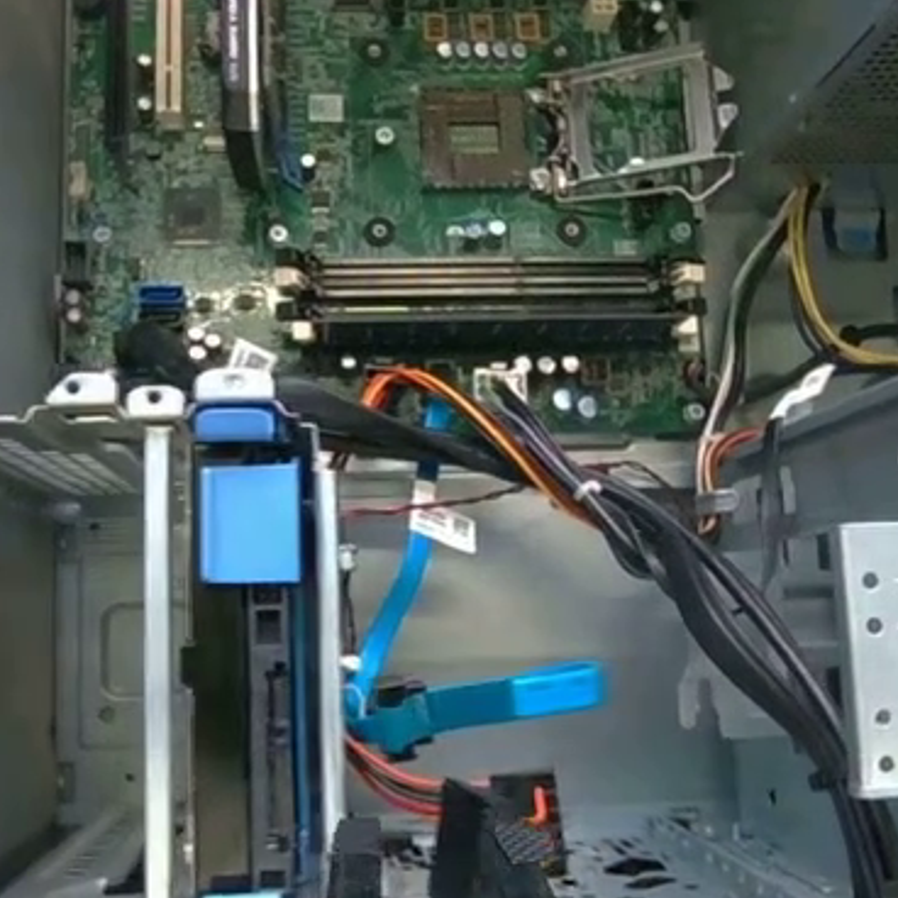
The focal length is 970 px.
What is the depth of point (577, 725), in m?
0.368
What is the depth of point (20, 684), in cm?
31.0
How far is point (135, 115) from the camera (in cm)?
37.0
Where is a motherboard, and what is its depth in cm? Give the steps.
Pixel: (381, 128)
Edge pixels: (69, 149), (708, 169)
Span in the image = √((708 - 69)² + (169 - 149)²) = 639 px
Real span ≈ 24.3 cm
Distance from the camera = focal length × real span / span in the image = 970 × 24.3 / 639 = 36.9 cm
